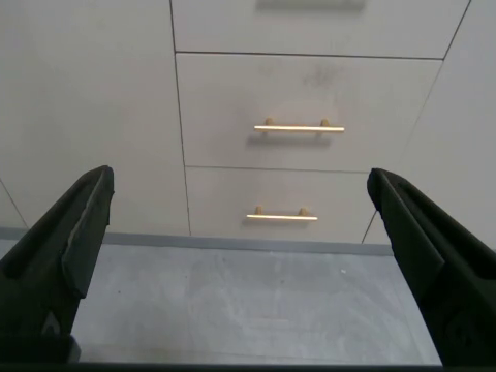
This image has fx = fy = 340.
- distance from camera to the drawer located at (x=239, y=89) (cm)? Digits only.
= 54.7
- Give me the longest visible dimension of the drawer located at (x=239, y=89). I need it in cm. Digits only.
= 39.4
